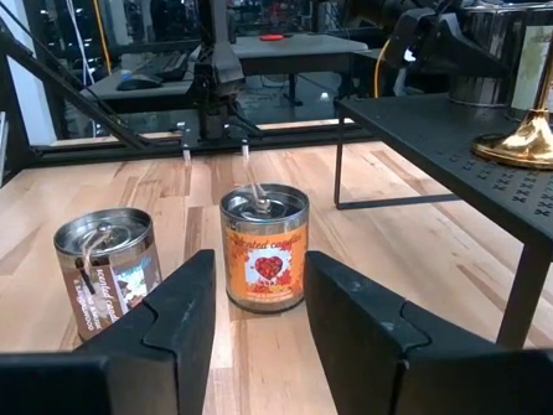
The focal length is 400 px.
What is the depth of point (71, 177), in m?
0.720
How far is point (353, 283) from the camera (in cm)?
8.3
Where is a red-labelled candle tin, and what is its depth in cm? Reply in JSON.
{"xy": [265, 248], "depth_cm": 32.5}
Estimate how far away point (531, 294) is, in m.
0.187
